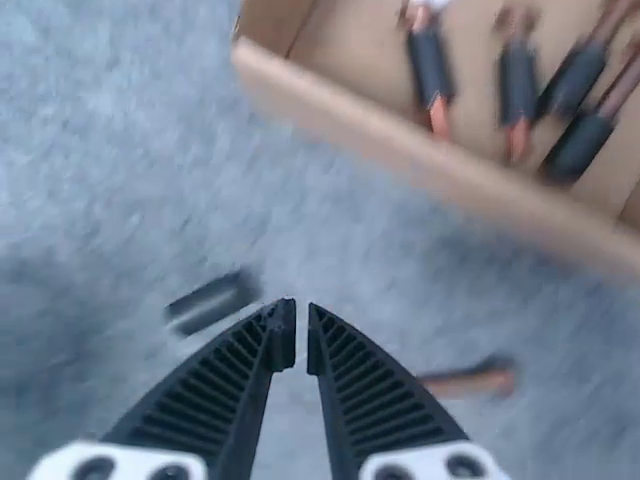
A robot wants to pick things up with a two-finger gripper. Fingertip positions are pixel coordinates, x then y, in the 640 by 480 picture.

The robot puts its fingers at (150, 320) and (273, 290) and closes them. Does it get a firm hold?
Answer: Yes

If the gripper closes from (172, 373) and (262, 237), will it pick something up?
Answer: Yes

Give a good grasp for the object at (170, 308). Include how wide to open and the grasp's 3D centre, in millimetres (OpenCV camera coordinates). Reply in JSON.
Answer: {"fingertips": [[192, 266], [230, 340]], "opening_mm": 40, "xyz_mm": [-56, 30, 215]}

